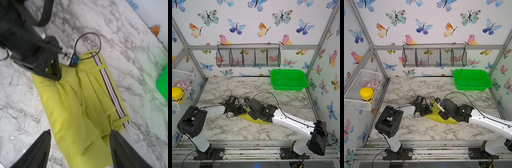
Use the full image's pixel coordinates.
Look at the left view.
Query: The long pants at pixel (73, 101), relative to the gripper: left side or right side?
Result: Left.
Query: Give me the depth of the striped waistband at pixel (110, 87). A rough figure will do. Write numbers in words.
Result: Three hundred nine millimetres.
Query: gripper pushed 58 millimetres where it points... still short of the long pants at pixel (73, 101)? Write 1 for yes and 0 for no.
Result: 1
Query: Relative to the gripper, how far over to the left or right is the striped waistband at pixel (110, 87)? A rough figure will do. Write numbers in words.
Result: Right by one hundred six millimetres.
